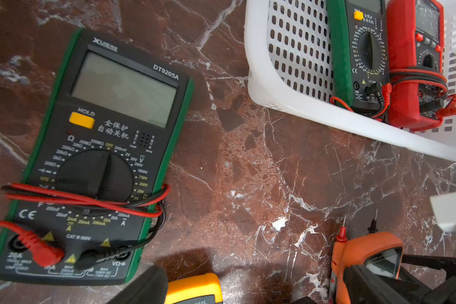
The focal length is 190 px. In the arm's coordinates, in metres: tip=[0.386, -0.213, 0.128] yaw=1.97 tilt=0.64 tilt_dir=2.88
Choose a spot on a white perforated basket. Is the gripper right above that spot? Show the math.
White perforated basket: pixel (286, 26)
Going straight down, the gripper lands at: (210, 222)
Error right in the image ≈ 0.090 m
Error up in the image ≈ 0.216 m
Image right, in the arm's axes = (cos(yaw), sin(yaw)) = (cos(1.97), sin(1.97)) = (-0.389, 0.921)
Image up, in the arm's axes = (-sin(yaw), cos(yaw)) = (-0.921, -0.389)
Move = error right × image right + error up × image up = 0.090 × (-0.389, 0.921) + 0.216 × (-0.921, -0.389) = (-0.234, -0.001) m
Goal = tip + move = (0.386, -0.213) + (-0.234, -0.001) = (0.152, -0.214) m
Length of the move = √((-0.234)² + (-0.001)²) = 0.234 m
Lined up (within 0.02 m)? 0.234 ≥ 0.02, so no
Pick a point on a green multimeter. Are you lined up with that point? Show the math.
Green multimeter: pixel (119, 102)
Going straight down, the gripper lands at: (210, 222)
Error right in the image ≈ -0.074 m
Error up in the image ≈ 0.099 m
Image right, in the arm's axes = (cos(yaw), sin(yaw)) = (cos(1.97), sin(1.97)) = (-0.389, 0.921)
Image up, in the arm's axes = (-sin(yaw), cos(yaw)) = (-0.921, -0.389)
Move = error right × image right + error up × image up = -0.074 × (-0.389, 0.921) + 0.099 × (-0.921, -0.389) = (-0.062, -0.107) m
Goal = tip + move = (0.386, -0.213) + (-0.062, -0.107) = (0.324, -0.320) m
Length of the move = √((-0.062)² + (-0.107)²) = 0.124 m
Lined up (within 0.02 m)? 0.124 ≥ 0.02, so no
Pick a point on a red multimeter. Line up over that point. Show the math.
Red multimeter: pixel (418, 111)
Going straight down, the gripper lands at: (210, 222)
Error right in the image ≈ 0.247 m
Error up in the image ≈ 0.120 m
Image right, in the arm's axes = (cos(yaw), sin(yaw)) = (cos(1.97), sin(1.97)) = (-0.389, 0.921)
Image up, in the arm's axes = (-sin(yaw), cos(yaw)) = (-0.921, -0.389)
Move = error right × image right + error up × image up = 0.247 × (-0.389, 0.921) + 0.120 × (-0.921, -0.389) = (-0.207, 0.181) m
Goal = tip + move = (0.386, -0.213) + (-0.207, 0.181) = (0.179, -0.032) m
Length of the move = √((-0.207)² + 0.181²) = 0.275 m
Already lined up (within 0.02 m)? 0.275 ≥ 0.02, so no
